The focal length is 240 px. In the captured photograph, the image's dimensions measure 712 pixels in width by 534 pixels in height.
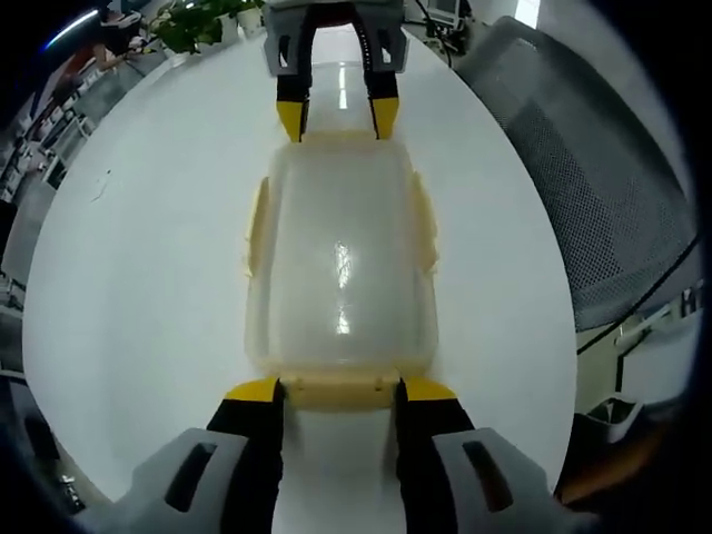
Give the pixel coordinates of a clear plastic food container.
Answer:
(338, 267)

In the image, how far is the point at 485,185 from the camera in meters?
0.17

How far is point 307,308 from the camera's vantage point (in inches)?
5.05

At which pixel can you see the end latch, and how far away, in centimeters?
(338, 388), 10.8 centimeters

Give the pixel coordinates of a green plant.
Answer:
[201,23]

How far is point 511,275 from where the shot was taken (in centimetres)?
14.3

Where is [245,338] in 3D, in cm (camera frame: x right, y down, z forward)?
(-6.5, 4.2, 13.0)

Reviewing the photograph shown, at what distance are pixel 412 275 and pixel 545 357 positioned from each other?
0.414ft

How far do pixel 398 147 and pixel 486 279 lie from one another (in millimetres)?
129

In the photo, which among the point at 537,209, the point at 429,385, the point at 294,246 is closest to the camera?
the point at 429,385

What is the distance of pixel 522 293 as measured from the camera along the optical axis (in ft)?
0.46

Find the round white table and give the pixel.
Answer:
[145, 223]

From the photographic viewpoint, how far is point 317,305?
0.13 metres

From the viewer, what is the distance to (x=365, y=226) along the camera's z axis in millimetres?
147

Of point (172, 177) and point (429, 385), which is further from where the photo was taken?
point (172, 177)

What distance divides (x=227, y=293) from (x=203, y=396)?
2.94 inches

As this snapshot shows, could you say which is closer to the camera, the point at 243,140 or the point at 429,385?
the point at 429,385

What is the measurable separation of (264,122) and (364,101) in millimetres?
111

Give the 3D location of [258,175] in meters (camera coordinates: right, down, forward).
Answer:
(-0.077, -0.078, 0.174)

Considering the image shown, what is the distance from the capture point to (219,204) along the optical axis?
0.17m

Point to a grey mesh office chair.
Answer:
(601, 189)

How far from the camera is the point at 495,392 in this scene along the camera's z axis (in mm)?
117
